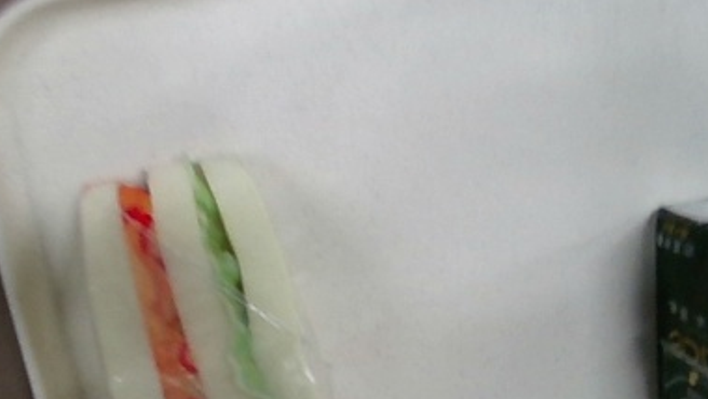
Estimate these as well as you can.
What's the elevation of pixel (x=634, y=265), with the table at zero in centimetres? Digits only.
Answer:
0.0
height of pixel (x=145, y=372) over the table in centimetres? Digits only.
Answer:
6.1
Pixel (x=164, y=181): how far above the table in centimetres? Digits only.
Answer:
1.8
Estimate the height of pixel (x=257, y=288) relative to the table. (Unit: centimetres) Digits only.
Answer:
5.2
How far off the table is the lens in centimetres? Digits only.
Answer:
21.7
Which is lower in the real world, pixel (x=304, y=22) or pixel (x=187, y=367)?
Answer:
pixel (x=304, y=22)
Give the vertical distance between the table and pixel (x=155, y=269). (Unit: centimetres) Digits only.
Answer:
4.1
